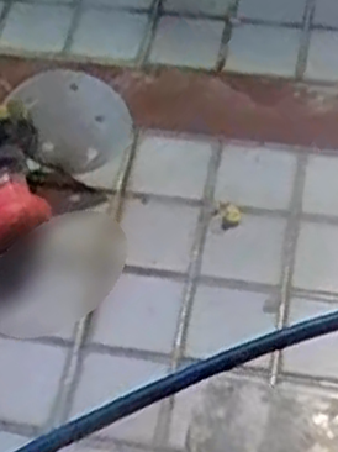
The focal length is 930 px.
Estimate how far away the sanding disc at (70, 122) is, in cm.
77.9
